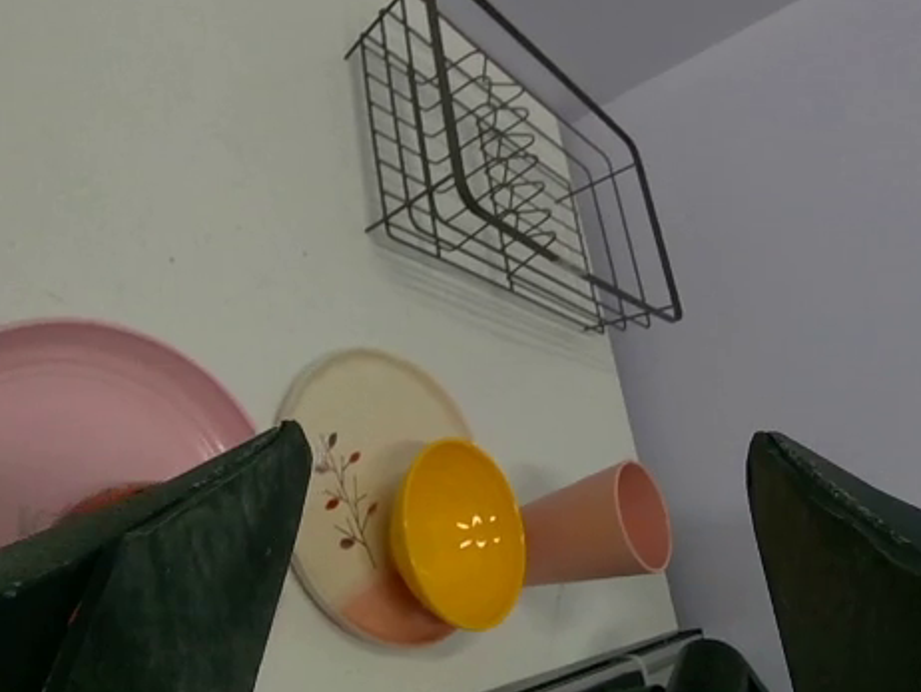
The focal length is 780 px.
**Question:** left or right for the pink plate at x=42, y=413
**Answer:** Going by the photo, left.

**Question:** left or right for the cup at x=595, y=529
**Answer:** Going by the photo, right.

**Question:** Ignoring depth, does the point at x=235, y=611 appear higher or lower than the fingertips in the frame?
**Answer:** The point at x=235, y=611 is lower in the frame.

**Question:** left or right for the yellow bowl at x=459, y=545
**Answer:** Going by the photo, left.

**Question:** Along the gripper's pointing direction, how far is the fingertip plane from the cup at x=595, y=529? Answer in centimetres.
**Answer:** About 17.9cm, forward only.

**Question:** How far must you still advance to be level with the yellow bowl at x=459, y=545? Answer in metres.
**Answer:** That'd be 0.160m.

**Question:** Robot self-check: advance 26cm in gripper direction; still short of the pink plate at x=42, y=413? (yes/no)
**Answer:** No

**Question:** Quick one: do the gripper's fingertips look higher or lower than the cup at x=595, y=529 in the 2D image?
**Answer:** The gripper's fingertips are higher in the 2D image.

